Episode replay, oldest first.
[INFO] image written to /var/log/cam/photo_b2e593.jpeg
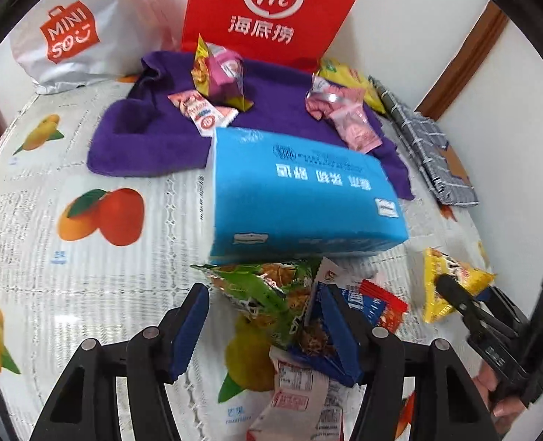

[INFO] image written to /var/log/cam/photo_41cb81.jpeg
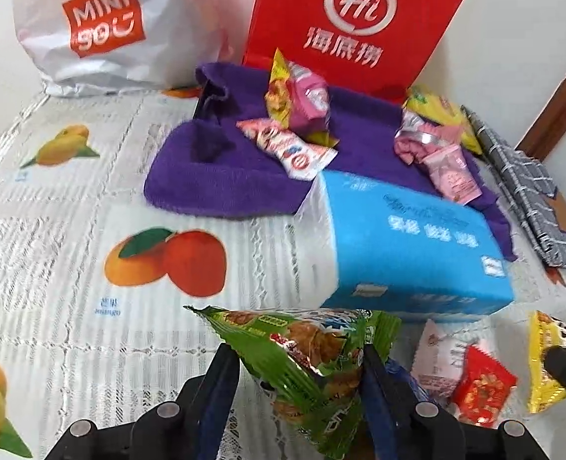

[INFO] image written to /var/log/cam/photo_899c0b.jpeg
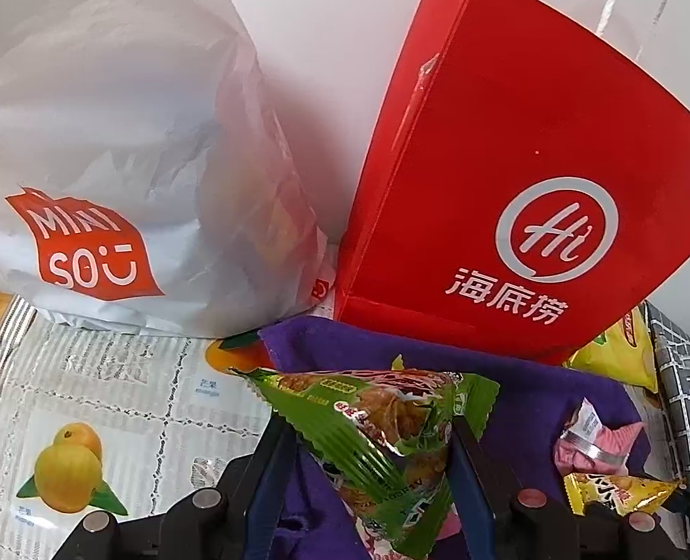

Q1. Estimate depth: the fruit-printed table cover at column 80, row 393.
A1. Around 218 mm.

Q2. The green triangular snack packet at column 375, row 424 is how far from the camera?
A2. I'd say 91 mm.

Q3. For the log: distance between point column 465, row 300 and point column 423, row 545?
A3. ~185 mm

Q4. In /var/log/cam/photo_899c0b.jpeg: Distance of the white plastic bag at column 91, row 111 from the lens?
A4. Its depth is about 110 mm.

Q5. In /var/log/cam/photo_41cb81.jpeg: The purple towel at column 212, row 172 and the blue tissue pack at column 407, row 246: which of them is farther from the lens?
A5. That would be the purple towel.

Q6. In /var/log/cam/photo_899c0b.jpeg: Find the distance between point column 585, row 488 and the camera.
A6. I'd estimate 206 mm.

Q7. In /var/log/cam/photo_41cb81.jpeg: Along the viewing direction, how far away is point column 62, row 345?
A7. That's 134 mm.

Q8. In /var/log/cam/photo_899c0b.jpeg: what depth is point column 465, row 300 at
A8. 263 mm or so.

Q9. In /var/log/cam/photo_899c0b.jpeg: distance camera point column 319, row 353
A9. Approximately 265 mm.

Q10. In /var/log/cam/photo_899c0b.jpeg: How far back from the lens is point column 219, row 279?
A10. Its depth is about 208 mm.

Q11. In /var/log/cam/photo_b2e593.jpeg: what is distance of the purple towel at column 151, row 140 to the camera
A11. Estimated at 148 mm.

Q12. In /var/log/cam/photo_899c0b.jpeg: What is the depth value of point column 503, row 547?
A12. 57 mm, roughly.

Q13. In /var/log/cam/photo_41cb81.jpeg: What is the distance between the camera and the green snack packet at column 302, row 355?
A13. The depth is 89 mm.

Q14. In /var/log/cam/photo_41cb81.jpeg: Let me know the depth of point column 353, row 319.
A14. Approximately 108 mm.

